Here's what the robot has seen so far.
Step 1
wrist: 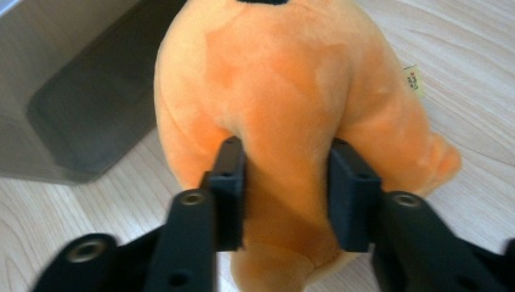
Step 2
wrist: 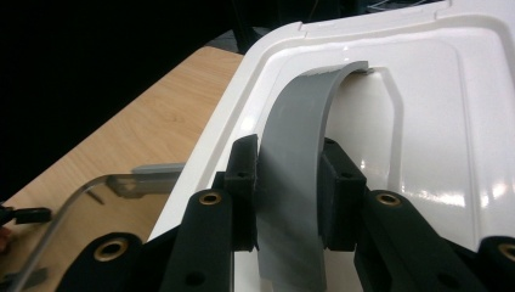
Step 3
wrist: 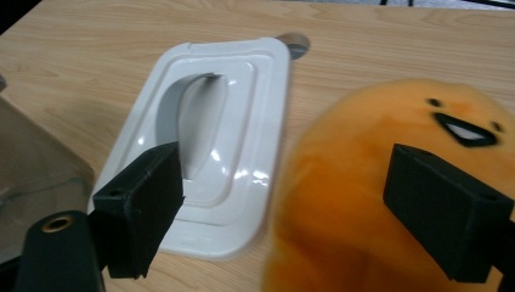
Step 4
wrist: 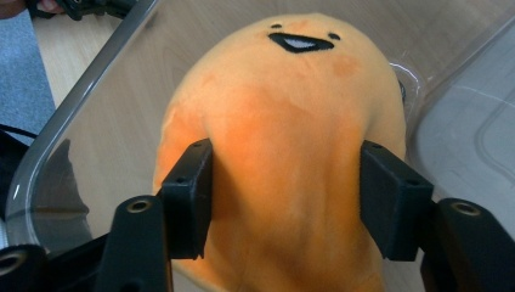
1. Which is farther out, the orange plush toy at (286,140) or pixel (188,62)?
That's pixel (188,62).
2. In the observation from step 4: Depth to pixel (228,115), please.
I'd say 8.9 cm.
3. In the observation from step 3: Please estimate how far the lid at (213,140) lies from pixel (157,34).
Estimated: 22.6 cm.
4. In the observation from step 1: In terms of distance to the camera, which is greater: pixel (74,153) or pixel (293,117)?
The farther one is pixel (74,153).
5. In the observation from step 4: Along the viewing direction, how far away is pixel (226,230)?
Looks like 9.0 cm.
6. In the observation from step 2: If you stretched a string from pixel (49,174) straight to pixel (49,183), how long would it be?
It comes to 2.6 cm.
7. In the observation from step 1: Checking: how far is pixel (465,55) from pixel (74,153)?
Somewhere around 30.2 cm.
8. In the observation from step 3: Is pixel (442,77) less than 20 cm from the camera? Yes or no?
No.
